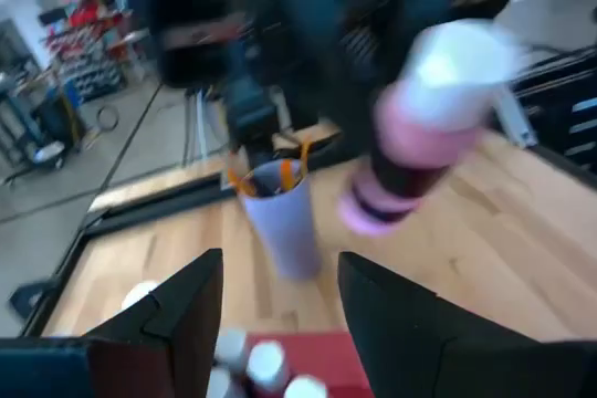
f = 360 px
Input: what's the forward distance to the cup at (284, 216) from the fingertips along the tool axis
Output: about 25cm
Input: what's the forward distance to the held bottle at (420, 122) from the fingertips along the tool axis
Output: about 2cm
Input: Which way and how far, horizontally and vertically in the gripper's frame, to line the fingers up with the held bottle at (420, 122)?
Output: 4cm to the right; 4cm up
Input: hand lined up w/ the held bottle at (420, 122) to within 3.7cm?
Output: no
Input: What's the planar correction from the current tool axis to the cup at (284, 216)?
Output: 3cm to the right; 9cm down
